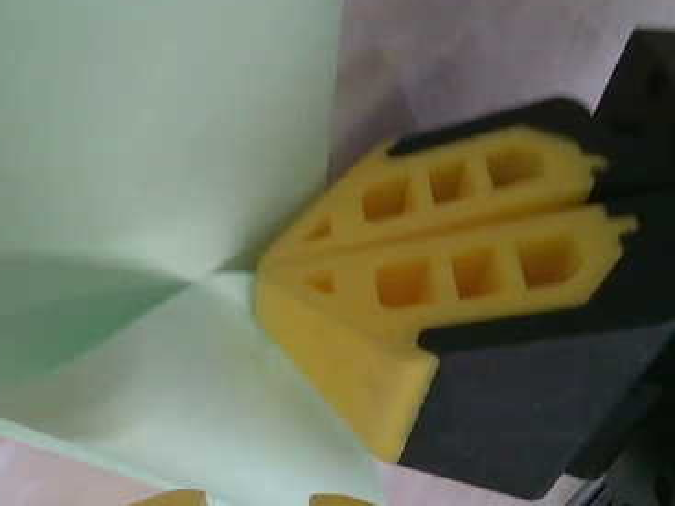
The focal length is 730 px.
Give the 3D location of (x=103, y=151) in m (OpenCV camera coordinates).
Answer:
(-0.036, -0.016, 0.109)

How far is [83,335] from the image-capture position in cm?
11.6

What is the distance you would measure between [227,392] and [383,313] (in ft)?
0.158

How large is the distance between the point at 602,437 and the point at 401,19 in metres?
0.091

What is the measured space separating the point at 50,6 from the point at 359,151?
0.258ft

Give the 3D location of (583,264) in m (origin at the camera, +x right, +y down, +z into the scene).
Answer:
(0.034, 0.002, 0.106)

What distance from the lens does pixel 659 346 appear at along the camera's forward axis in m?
0.099

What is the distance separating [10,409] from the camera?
10.8 centimetres

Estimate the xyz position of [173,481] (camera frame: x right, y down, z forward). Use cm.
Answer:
(-3.1, 4.4, 13.6)

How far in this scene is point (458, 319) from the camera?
0.107 metres

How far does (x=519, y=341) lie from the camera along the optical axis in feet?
0.330

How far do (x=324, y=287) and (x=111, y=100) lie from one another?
0.154 ft

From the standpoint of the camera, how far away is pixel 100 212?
11.2 cm

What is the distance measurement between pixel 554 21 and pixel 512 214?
0.110 metres

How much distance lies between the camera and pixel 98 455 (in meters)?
0.124

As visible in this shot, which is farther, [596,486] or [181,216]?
[596,486]

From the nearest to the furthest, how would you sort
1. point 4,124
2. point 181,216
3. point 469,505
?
1. point 4,124
2. point 181,216
3. point 469,505

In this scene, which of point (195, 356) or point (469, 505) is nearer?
point (195, 356)

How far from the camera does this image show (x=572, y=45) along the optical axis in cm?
22.2

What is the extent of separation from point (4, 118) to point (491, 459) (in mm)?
94

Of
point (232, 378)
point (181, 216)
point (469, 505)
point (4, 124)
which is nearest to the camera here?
point (4, 124)

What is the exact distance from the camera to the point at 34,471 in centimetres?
11.7
